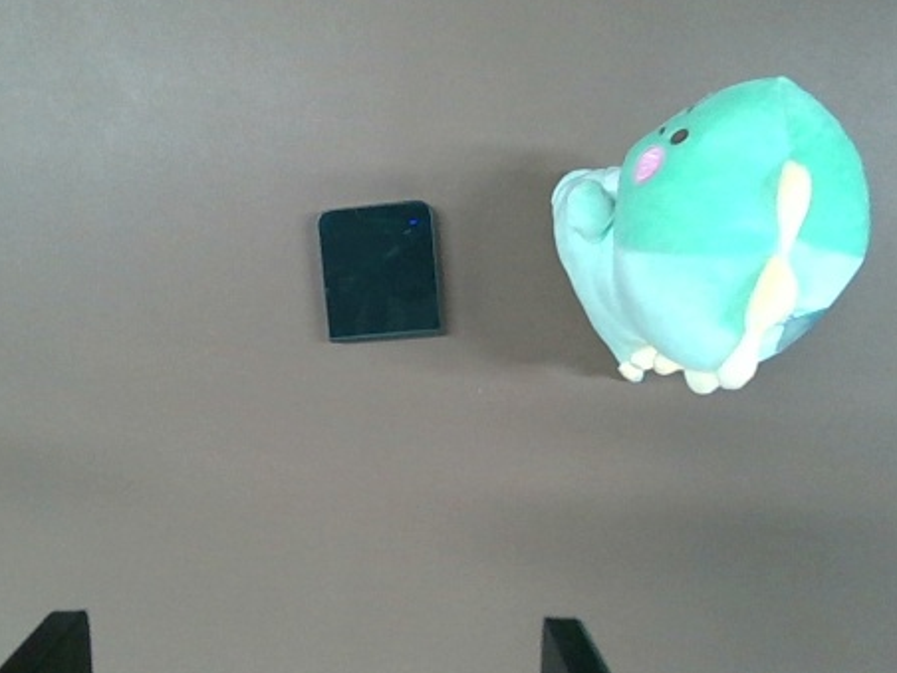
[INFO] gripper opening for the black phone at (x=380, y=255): 0.073 m
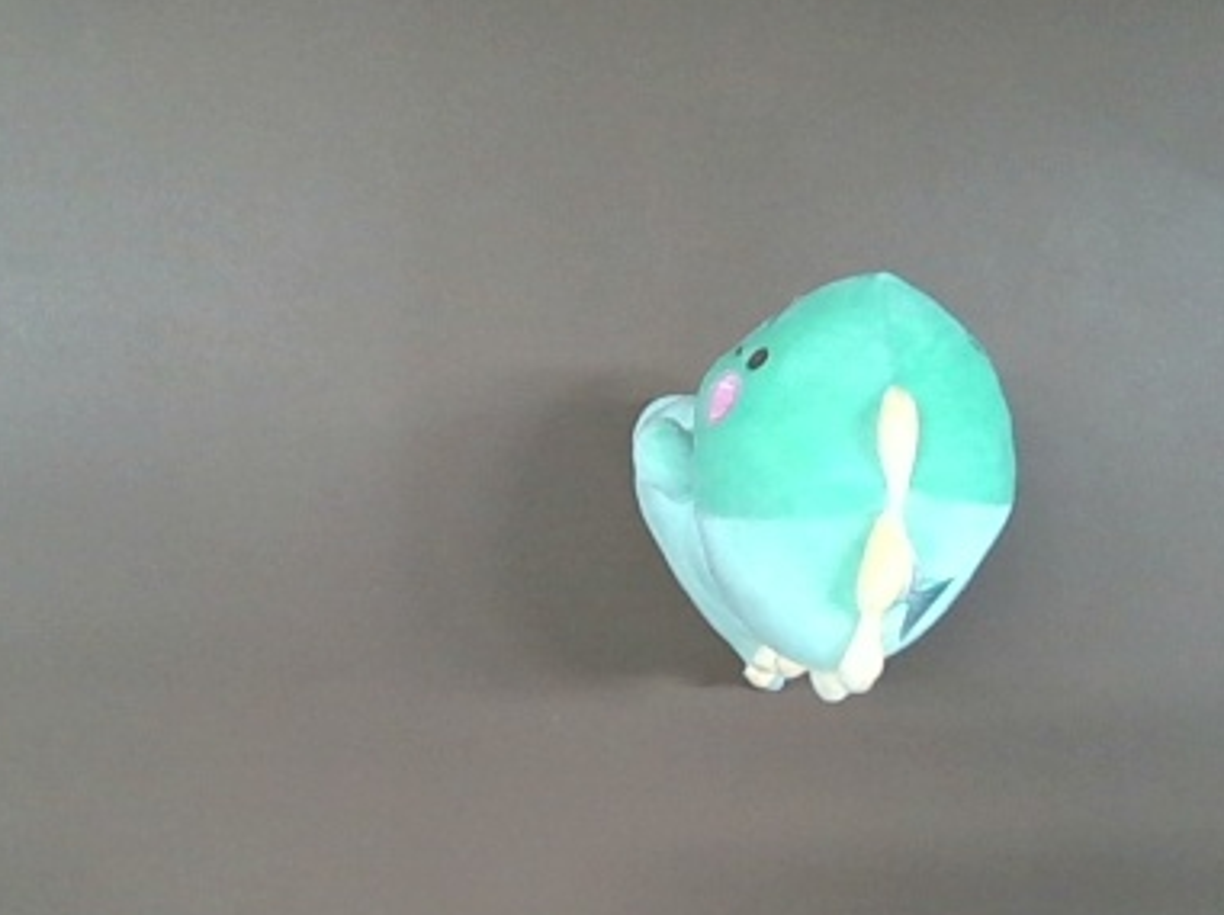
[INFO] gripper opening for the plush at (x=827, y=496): 0.109 m
